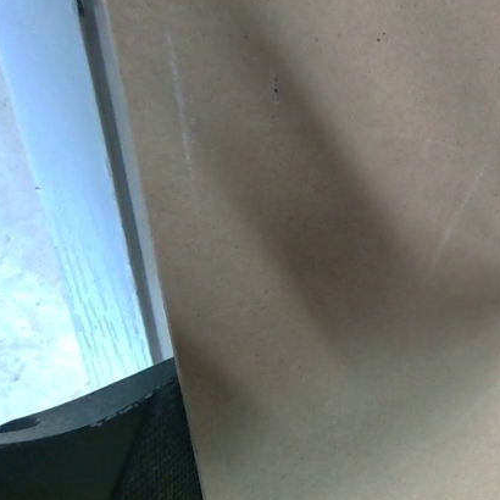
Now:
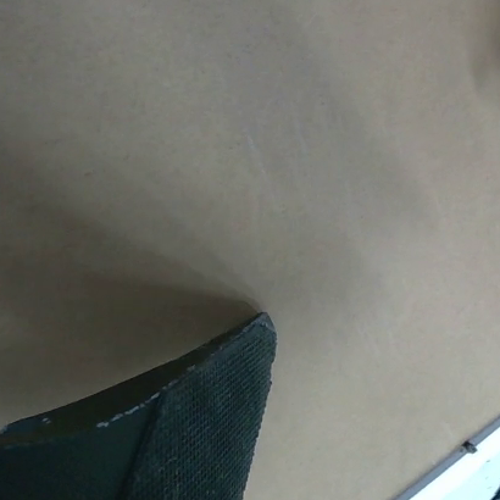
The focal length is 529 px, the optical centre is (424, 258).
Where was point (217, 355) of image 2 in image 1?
on the gripper
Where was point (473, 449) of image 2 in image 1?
out of view
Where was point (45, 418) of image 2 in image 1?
on the gripper
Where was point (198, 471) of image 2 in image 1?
on the gripper
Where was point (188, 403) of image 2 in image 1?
on the gripper
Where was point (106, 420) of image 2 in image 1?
on the gripper
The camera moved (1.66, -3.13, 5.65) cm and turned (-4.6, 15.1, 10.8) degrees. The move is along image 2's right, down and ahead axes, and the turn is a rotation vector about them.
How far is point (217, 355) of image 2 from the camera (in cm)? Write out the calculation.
In image 1: it moves with the camera, so can't triangulate
Depth by eye ≈ 10.9 cm
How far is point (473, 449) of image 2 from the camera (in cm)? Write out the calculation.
In image 1: out of view, so can't triangulate
Depth by eye ≈ 25.8 cm
